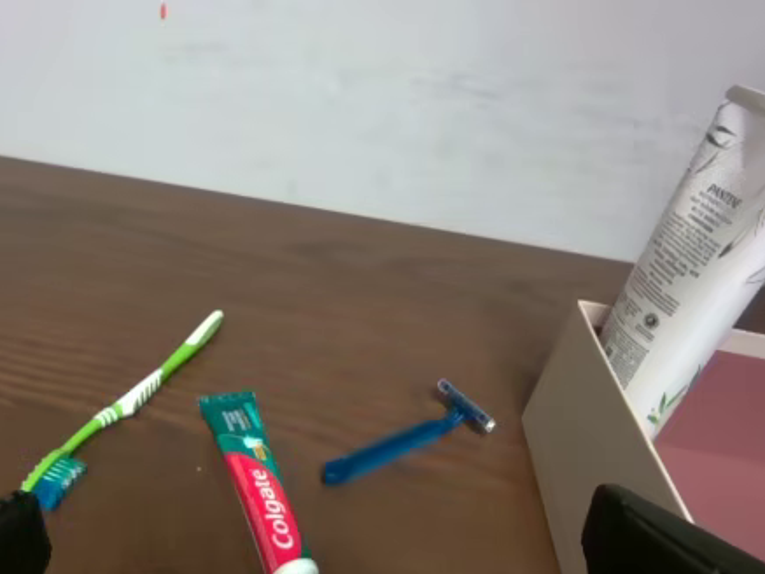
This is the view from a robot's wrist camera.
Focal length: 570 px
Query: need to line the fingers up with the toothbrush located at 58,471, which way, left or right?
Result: Left, as far as I can tell.
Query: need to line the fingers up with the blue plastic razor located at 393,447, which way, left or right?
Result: Right, as far as I can tell.
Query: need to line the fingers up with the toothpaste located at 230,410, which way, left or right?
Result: Left, as far as I can tell.
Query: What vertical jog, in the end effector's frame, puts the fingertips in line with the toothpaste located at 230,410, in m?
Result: The TCP, moving up or down in the tool frame to center on the toothpaste located at 230,410, needs to go 0.118 m down.
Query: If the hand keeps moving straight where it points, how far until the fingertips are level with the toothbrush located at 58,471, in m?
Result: 0.144 m ahead.
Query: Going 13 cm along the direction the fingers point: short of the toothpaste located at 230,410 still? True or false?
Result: true
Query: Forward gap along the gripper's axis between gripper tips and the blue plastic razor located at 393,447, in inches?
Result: Approximately 7.4 in.
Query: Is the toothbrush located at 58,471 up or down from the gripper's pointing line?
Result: In gripper coordinates, the vertical direction toward the toothbrush located at 58,471 is down.
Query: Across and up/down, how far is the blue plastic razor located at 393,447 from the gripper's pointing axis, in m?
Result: The gripper should go 0.052 m right and 0.138 m down.
